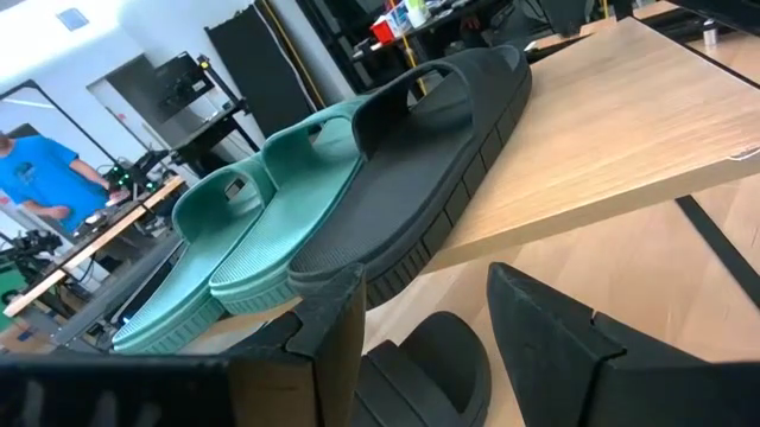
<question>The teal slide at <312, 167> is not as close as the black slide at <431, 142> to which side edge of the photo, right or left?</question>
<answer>Right.</answer>
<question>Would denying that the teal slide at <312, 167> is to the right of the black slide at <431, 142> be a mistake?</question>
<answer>No.</answer>
